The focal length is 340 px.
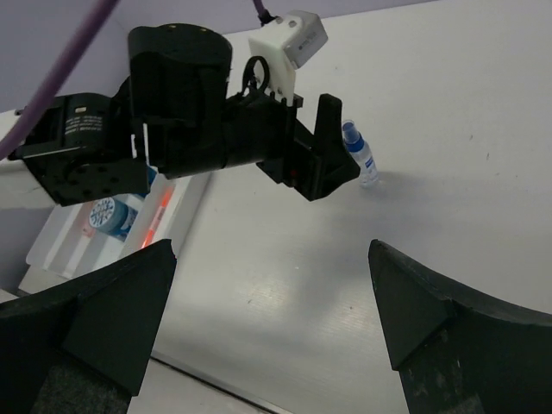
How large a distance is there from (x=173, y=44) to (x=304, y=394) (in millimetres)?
389

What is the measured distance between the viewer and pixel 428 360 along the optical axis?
8.7 cm

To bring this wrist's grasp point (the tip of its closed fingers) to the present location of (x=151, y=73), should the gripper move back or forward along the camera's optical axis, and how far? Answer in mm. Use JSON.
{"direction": "forward", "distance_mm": 71}

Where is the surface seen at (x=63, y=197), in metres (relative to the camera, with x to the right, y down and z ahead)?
(-0.167, -0.005, 0.254)

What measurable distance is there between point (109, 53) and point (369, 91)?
2.347ft

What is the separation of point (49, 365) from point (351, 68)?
2.054 ft

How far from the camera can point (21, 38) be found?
2.337 feet

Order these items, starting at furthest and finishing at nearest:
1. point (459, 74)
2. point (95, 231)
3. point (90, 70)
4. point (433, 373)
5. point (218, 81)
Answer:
point (90, 70) > point (95, 231) > point (459, 74) > point (218, 81) > point (433, 373)

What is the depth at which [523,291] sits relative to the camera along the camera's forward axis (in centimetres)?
36.0

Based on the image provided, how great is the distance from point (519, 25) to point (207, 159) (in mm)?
531

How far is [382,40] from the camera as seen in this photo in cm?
60.5

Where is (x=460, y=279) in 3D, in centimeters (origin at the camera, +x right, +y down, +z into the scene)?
(20.5, 8.6, 39.0)

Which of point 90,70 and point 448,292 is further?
point 90,70

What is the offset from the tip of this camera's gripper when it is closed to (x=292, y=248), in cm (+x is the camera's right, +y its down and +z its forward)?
(1.9, 4.5, 34.3)

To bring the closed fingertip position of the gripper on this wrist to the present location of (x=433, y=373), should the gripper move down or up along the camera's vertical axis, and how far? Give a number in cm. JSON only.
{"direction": "down", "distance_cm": 2.3}

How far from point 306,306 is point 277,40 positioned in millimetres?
322

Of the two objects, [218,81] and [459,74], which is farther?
[459,74]

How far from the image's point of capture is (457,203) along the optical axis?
42.8cm

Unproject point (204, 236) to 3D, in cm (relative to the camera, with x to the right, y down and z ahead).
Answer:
(-13.2, 5.4, 56.7)

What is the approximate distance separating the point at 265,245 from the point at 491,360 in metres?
0.46

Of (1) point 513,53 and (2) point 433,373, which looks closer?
(2) point 433,373

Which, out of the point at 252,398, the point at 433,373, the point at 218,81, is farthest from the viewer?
the point at 252,398

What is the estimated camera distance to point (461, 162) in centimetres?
45.0

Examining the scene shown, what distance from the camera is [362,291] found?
42.6 cm

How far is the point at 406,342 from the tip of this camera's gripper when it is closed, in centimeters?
6.8

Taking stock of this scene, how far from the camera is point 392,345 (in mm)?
117

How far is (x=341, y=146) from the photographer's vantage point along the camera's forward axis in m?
0.33
